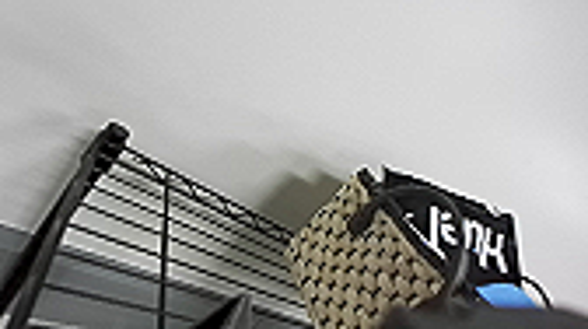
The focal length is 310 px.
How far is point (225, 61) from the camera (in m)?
0.44
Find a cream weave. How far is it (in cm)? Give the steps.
Location: (362, 274)
Edge pixels: (309, 308), (397, 233)
Size in pixels = √((397 − 309)² + (308 − 233)²) = 116 px
Physical size ≈ 14.4 cm
Distance from the camera = focal length × physical size / size in pixels = 310 × 14.4 / 116 = 38.5 cm
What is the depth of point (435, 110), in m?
0.59
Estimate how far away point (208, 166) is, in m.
0.52
